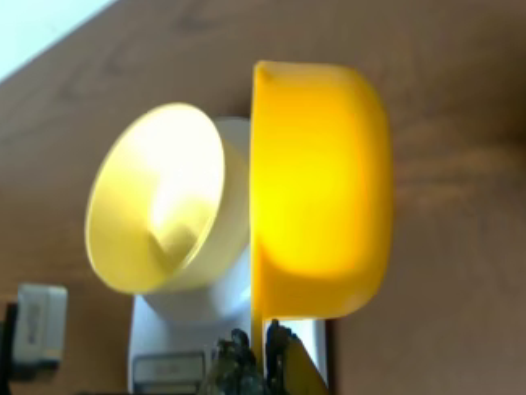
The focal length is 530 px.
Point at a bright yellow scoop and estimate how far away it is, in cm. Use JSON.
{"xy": [321, 140], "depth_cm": 10.2}
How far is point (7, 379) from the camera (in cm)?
24.4
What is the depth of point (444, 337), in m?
0.265
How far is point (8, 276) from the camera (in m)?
0.559
